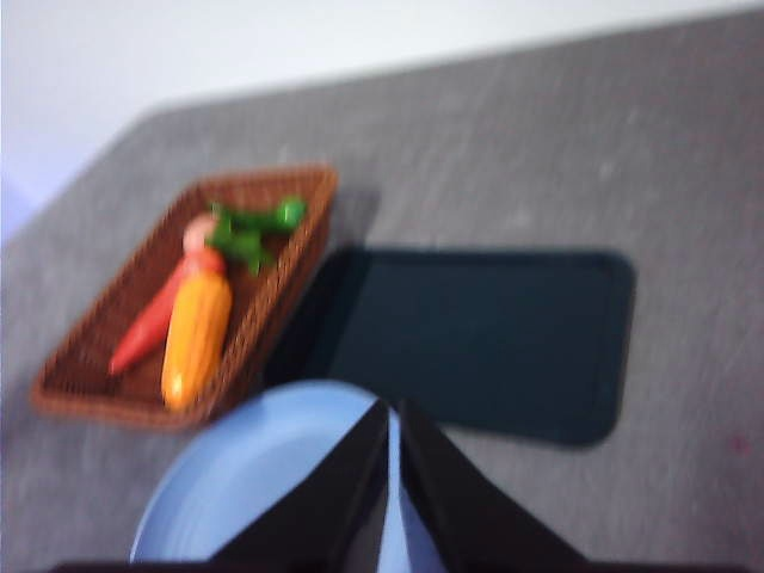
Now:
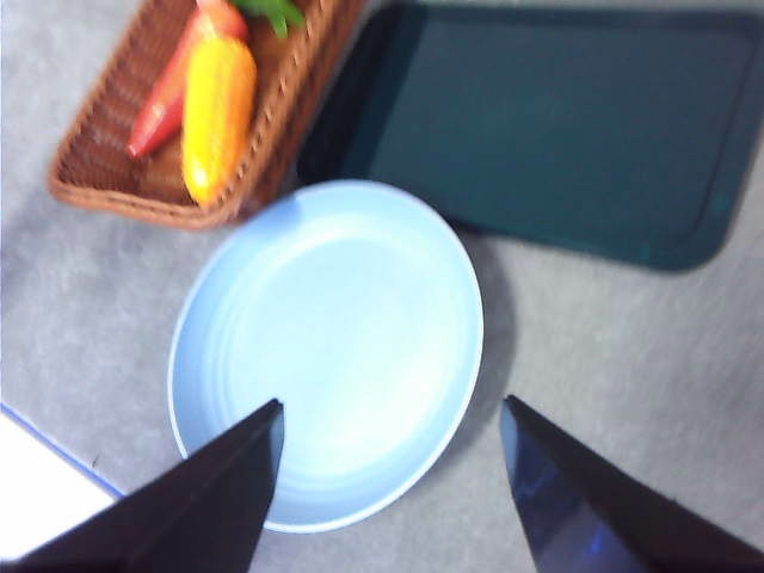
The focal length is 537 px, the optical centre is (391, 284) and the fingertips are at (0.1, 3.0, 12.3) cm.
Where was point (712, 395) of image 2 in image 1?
[626, 553]
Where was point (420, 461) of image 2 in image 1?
out of view
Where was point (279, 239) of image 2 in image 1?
[243, 439]
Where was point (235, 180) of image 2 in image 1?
[209, 386]
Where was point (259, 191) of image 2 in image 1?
[230, 395]
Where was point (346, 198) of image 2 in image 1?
[308, 398]
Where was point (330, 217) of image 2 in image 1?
[292, 416]
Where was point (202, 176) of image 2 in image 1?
[179, 384]
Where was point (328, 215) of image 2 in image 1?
[291, 414]
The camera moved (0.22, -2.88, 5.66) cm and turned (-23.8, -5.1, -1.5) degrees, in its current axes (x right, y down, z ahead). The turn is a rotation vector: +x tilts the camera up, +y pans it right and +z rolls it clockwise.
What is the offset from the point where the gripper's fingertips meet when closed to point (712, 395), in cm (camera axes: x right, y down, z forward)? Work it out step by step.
In image 1: (626, 553)
Lens distortion: small
With the camera's turn undone = (626, 553) rotated by (23.8, 5.1, 1.5) degrees = (652, 322)
Shift in y = 322 - 395 = -73 px
Pixels from centre = 322 - 284 = 38 px
Depth = (focal length · move down - pixels from centre · move ahead) / shift = (537 · (-2.88) - 38 · 5.66) / (-73) = (-1546.56 - 215.08) / (-73) = -1761.64 / (-73) = 24.1 cm
Right of the camera = (x - centre x) · depth / focal length = (712 - 391) · 24.1 / 537 = 14.4 cm
Down from the camera = (y - centre y) · depth / focal length = (395 - 284) · 24.1 / 537 = 5.0 cm
From the fingertips = (right, down, depth) - fingertips = (14.4, 5.0, 24.1) - (0.1, 3.0, 12.3) = (14.3, 2.0, 11.8) cm
Would closing now pinch that exact spot? no
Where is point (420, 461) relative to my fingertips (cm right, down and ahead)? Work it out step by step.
In image 1: out of view, so can't triangulate
Estimated depth ≈ 26.9 cm
Right of the camera = (x - centre x) · depth / focal length = (420 - 391) · 26.9 / 537 = 1.5 cm
Down from the camera = (y - centre y) · depth / focal length = (461 - 284) · 26.9 / 537 = 8.9 cm
From the fingertips = (right, down, depth) - fingertips = (1.5, 8.9, 26.9) - (0.1, 3.0, 12.3) = (1.4, 5.9, 14.6) cm
Would closing now pinch that exact spot? no
